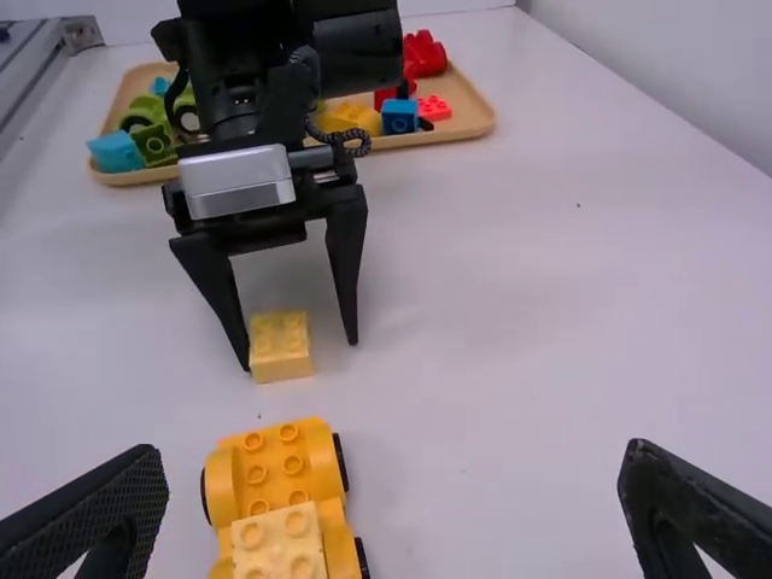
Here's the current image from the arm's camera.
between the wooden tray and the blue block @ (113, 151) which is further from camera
wooden tray
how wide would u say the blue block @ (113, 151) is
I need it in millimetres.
36
